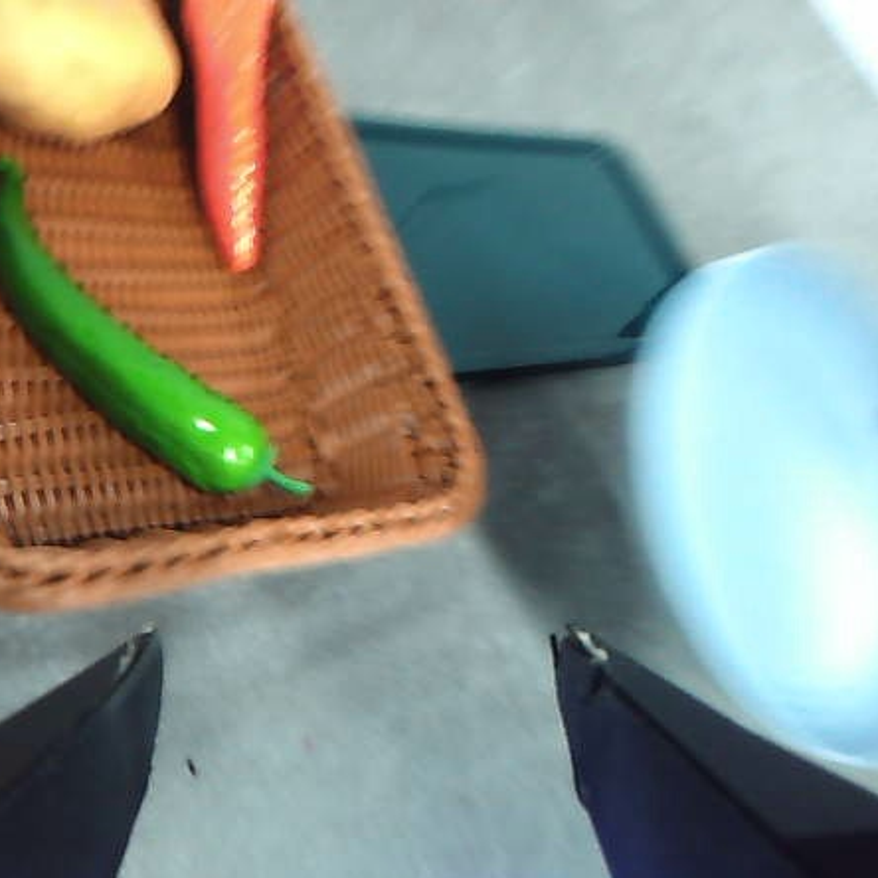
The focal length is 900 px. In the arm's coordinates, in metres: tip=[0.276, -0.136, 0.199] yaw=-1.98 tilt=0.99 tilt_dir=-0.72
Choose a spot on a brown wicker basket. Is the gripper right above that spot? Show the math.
Brown wicker basket: at (24, 503)
Spot straight below the gripper: (103, 857)
Error right in the picture ≈ -0.045 m
Error up in the picture ≈ 0.104 m
Picture right, in the arm's axes = (cos(yaw), sin(yaw)) = (cos(-1.98), sin(-1.98)) = (-0.398, -0.917)
Picture up, in the arm's axes = (-sin(yaw), cos(yaw)) = (0.917, -0.398)
Move = error right × picture right + error up × picture up = -0.045 × (-0.398, -0.917) + 0.104 × (0.917, -0.398) = (0.113, 0.000) m
New position = tip + move = (0.276, -0.136) + (0.113, 0.000) = (0.389, -0.136) m
Length of the move = √(0.113² + 0.000²) = 0.113 m
Lined up (within 0.02 m)? 0.113 ≥ 0.02, so no
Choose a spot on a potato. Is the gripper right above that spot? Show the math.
Potato: at (78, 70)
Spot straight below the gripper: (103, 857)
Error right in the picture ≈ -0.062 m
Error up in the picture ≈ 0.256 m
Picture right, in the arm's axes = (cos(yaw), sin(yaw)) = (cos(-1.98), sin(-1.98)) = (-0.398, -0.917)
Picture up, in the arm's axes = (-sin(yaw), cos(yaw)) = (0.917, -0.398)
Move = error right × picture right + error up × picture up = -0.062 × (-0.398, -0.917) + 0.256 × (0.917, -0.398) = (0.259, -0.045) m
New position = tip + move = (0.276, -0.136) + (0.259, -0.045) = (0.535, -0.181) m
Length of the move = √(0.259² + (-0.045)²) = 0.263 m
Lined up (within 0.02 m)? 0.263 ≥ 0.02, so no
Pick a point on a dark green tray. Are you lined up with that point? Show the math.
Dark green tray: at (542, 256)
Spot straight below the gripper: (103, 857)
Error right in the picture ≈ 0.189 m
Error up in the picture ≈ 0.321 m
Picture right, in the arm's axes = (cos(yaw), sin(yaw)) = (cos(-1.98), sin(-1.98)) = (-0.398, -0.917)
Picture up, in the arm's axes = (-sin(yaw), cos(yaw)) = (0.917, -0.398)
Move = error right × picture right + error up × picture up = 0.189 × (-0.398, -0.917) + 0.321 × (0.917, -0.398) = (0.219, -0.301) m
New position = tip + move = (0.276, -0.136) + (0.219, -0.301) = (0.495, -0.437) m
Length of the move = √(0.219² + (-0.301)²) = 0.372 m
Lined up (within 0.02 m)? 0.372 ≥ 0.02, so no
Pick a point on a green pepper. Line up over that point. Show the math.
Green pepper: at (218, 445)
Spot straight below the gripper: (103, 857)
Error right in the picture ≈ 0.010 m
Error up in the picture ≈ 0.123 m
Picture right, in the arm's axes = (cos(yaw), sin(yaw)) = (cos(-1.98), sin(-1.98)) = (-0.398, -0.917)
Picture up, in the arm's axes = (-sin(yaw), cos(yaw)) = (0.917, -0.398)
Move = error right × picture right + error up × picture up = 0.010 × (-0.398, -0.917) + 0.123 × (0.917, -0.398) = (0.109, -0.058) m
New position = tip + move = (0.276, -0.136) + (0.109, -0.058) = (0.385, -0.194) m
Length of the move = √(0.109² + (-0.058)²) = 0.123 m
Lined up to begin with (within 0.02 m)? 0.123 ≥ 0.02, so no
